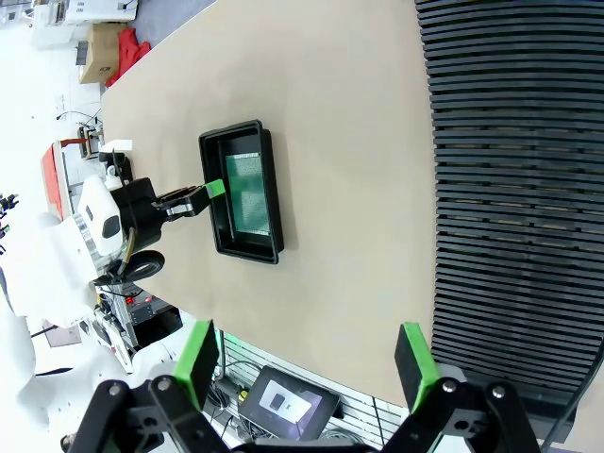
Report the depth value at the spot at pixel (65, 69).
Answer:
2531mm
Find which of the spot at pixel (379, 343) and the spot at pixel (562, 226) lies farther from the camera.
Answer:
The spot at pixel (379, 343)
Distance of the spot at pixel (231, 211) from the lens?
Answer:
525mm
Depth to the spot at pixel (306, 279), please.
Answer:
459mm
How much distance separates the camera from the spot at pixel (451, 346)?
Answer:
313mm
What depth does the camera see the spot at pixel (281, 159) at?
Answer:
430mm
How far is the spot at pixel (231, 211) from the spot at pixel (65, 69)?
Answer:
3460mm
